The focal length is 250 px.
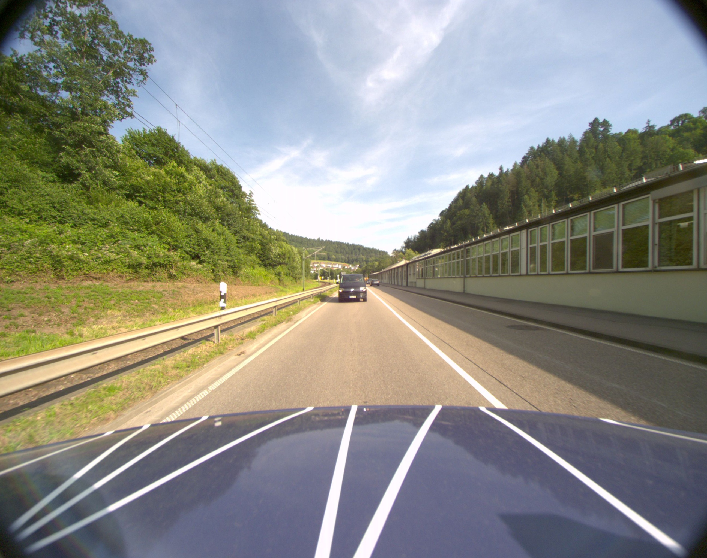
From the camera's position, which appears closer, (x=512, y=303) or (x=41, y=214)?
(x=512, y=303)

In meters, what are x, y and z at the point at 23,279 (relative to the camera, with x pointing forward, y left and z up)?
(10.70, 14.29, 0.09)

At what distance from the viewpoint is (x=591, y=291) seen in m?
9.49

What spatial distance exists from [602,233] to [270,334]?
12019 millimetres

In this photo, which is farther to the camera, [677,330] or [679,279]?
[679,279]

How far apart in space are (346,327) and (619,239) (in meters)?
9.74

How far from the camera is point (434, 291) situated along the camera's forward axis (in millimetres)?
25791

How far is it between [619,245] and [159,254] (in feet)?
82.8

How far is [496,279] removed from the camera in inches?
629

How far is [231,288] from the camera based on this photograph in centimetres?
2521

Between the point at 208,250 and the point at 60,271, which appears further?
the point at 208,250

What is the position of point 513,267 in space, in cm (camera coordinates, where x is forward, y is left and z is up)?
(1442, -920, 85)

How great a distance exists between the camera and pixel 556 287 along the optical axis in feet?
36.6

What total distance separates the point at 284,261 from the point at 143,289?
149 ft

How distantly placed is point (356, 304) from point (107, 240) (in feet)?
58.2

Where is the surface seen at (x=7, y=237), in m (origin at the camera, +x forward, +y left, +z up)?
(11.50, 16.10, 2.02)

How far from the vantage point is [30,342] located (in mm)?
7829

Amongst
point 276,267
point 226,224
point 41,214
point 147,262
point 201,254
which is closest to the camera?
point 147,262

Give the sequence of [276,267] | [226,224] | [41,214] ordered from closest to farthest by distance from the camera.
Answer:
[41,214], [226,224], [276,267]

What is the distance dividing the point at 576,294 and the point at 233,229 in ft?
116

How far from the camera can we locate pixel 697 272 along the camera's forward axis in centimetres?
651

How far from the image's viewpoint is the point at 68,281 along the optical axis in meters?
12.3

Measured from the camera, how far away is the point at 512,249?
1434cm
